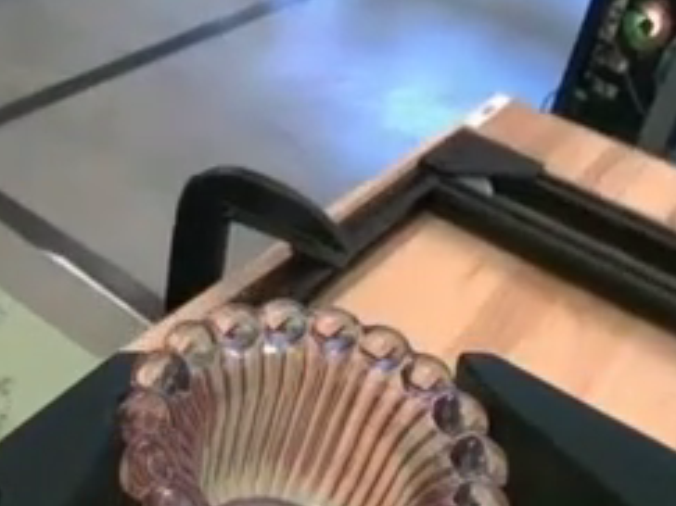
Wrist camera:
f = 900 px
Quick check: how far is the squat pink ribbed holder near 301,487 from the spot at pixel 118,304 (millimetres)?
1741 millimetres
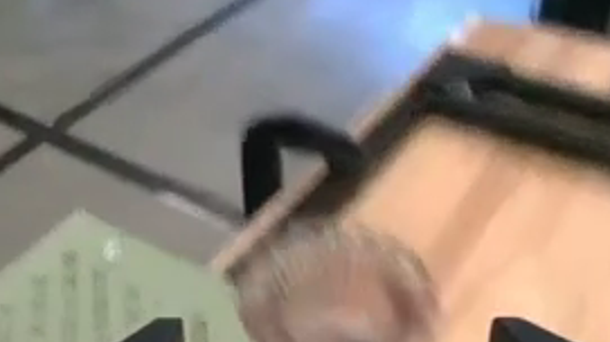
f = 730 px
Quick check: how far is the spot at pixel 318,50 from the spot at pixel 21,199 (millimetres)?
1141 millimetres
